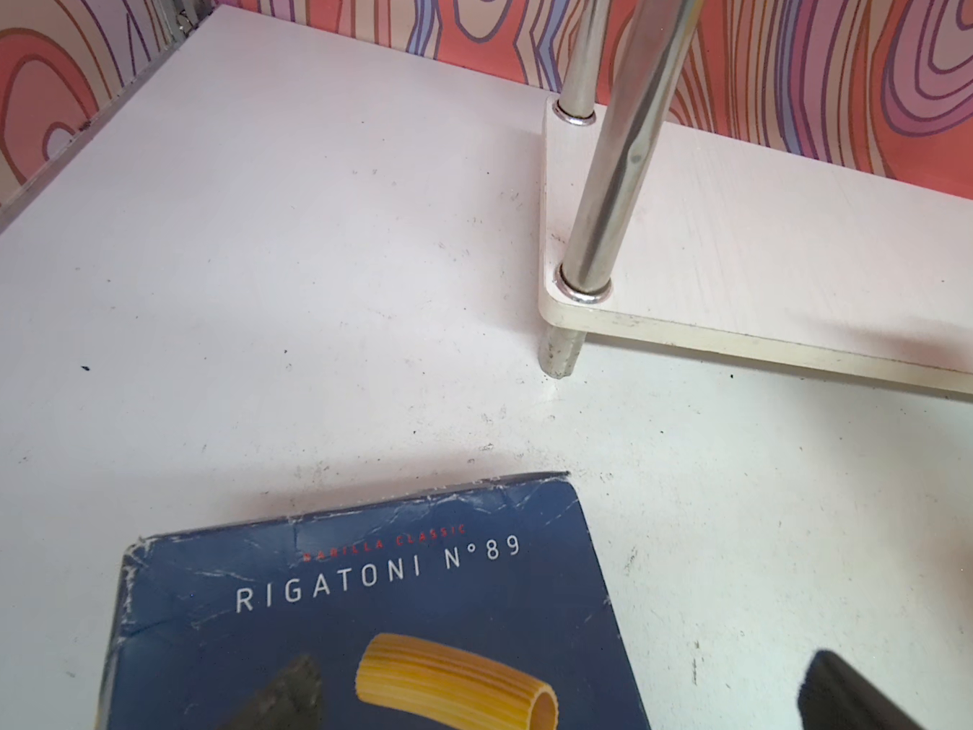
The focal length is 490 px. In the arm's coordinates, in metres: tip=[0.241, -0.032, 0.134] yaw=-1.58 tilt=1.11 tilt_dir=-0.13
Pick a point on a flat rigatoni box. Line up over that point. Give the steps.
Flat rigatoni box: pixel (386, 584)
Going straight down, the gripper lands at: (503, 723)
Error right in the picture ~ -0.040 m
Error up in the picture ~ 0.035 m
Picture right, in the arm's axes = (cos(yaw), sin(yaw)) = (cos(-1.58), sin(-1.58)) = (-0.009, -1.000)
Picture up, in the arm's axes = (-sin(yaw), cos(yaw)) = (1.000, -0.009)
Move = error right * picture right + error up * picture up = -0.040 * (-0.009, -1.000) + 0.035 * (1.000, -0.009) = (0.035, 0.040) m
Goal = tip + move = (0.241, -0.032) + (0.035, 0.040) = (0.276, 0.008) m
Distance to move = sqrt(0.035**2 + 0.040**2) = 0.053 m
Already lined up (within 0.02 m)? 0.053 >= 0.02, so no
